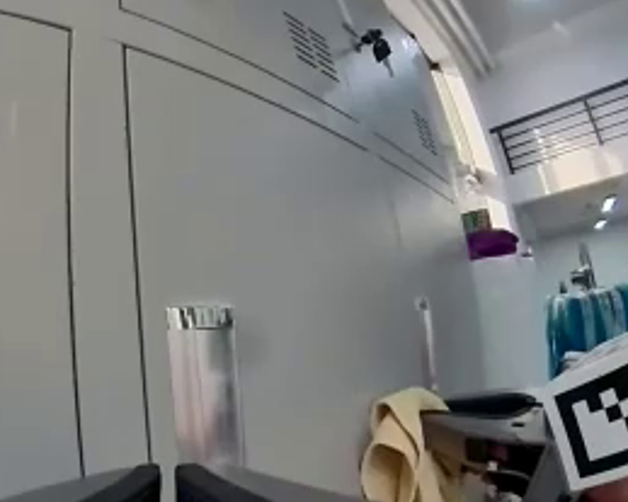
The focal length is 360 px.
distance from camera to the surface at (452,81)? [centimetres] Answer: 650.7 centimetres or so.
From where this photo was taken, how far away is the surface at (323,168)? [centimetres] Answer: Depth: 30.1 centimetres.
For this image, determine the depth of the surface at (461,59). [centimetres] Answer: That's 633.6 centimetres.
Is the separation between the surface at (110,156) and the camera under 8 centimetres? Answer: no
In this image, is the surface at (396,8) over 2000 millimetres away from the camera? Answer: yes
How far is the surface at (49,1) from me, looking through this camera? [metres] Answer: Looks like 0.139 metres.
